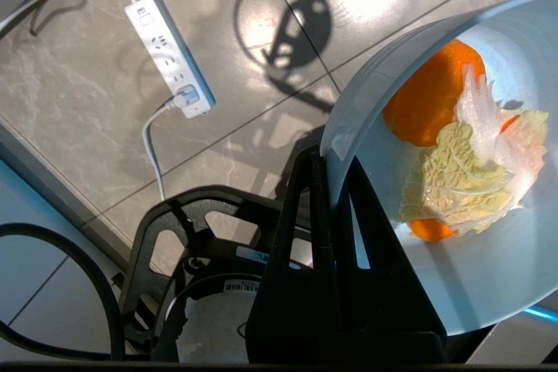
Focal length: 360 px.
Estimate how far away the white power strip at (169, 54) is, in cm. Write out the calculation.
True span: about 6.0 cm
Edge pixels: (155, 63), (186, 46)
Span in pixels = sqrt((186 - 155)^2 + (63 - 46)^2) = 35 px
Distance = focal length * true span / span in pixels = 360 * 6.0 / 35 = 61.7 cm
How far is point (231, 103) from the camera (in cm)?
68.5
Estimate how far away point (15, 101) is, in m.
0.698
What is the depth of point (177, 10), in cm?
61.2
